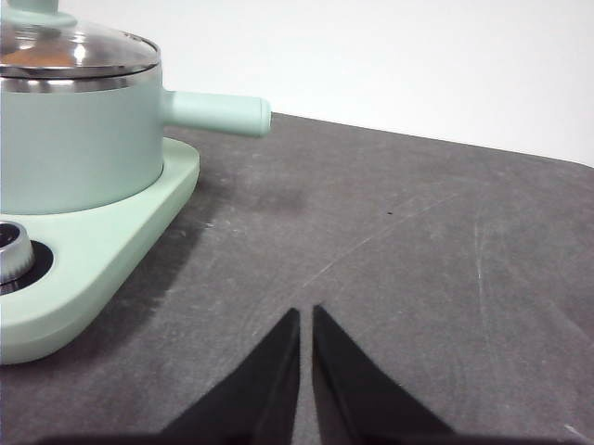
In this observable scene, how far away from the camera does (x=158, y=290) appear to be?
0.307 metres

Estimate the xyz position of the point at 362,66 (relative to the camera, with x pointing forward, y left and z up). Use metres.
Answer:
(0.671, -0.093, 0.248)

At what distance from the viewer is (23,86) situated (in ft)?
0.757

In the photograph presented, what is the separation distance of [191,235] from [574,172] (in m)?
0.614

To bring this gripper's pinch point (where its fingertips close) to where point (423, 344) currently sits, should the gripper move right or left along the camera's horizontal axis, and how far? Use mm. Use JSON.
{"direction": "right", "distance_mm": 84}

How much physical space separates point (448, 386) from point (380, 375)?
0.716 feet

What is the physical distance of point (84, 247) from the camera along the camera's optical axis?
0.252m

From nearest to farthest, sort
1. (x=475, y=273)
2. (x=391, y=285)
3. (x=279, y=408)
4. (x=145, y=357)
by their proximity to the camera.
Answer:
(x=279, y=408) → (x=145, y=357) → (x=391, y=285) → (x=475, y=273)

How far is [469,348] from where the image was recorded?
0.303 metres

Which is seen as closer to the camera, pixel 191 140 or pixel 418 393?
pixel 418 393

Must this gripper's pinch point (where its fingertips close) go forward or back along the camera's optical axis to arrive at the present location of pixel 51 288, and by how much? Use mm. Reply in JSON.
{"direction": "forward", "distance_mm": 95}

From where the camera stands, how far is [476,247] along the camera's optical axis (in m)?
0.426

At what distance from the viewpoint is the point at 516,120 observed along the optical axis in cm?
67.9

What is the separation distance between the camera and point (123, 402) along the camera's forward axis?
230mm

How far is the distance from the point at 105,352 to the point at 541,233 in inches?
17.66

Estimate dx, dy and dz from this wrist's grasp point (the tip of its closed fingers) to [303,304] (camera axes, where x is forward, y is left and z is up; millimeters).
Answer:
(194, 1, -34)

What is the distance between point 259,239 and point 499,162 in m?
0.456

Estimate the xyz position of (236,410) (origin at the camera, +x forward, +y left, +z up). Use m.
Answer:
(0.072, 0.012, -0.032)

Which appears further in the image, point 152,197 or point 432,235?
point 432,235

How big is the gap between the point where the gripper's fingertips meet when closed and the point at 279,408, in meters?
0.040

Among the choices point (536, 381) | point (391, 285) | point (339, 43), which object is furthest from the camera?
point (339, 43)

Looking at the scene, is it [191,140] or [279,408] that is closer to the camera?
[279,408]

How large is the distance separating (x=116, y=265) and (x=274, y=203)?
0.705ft

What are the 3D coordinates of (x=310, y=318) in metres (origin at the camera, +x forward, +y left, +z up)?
(0.305, -0.004, -0.071)

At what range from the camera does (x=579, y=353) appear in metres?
0.315

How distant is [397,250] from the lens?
0.401 meters

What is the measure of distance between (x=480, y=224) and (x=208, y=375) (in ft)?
1.135
